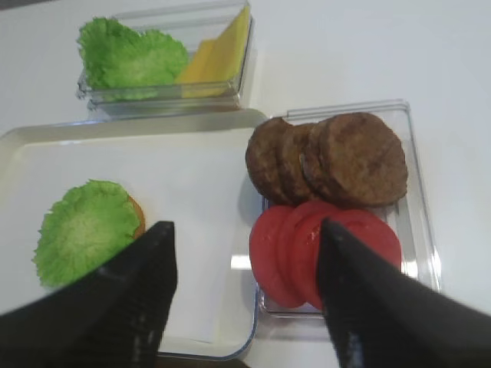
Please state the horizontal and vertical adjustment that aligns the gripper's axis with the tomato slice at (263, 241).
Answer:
right: 0.014 m, down: 0.096 m
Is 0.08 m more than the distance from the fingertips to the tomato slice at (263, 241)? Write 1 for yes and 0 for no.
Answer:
0
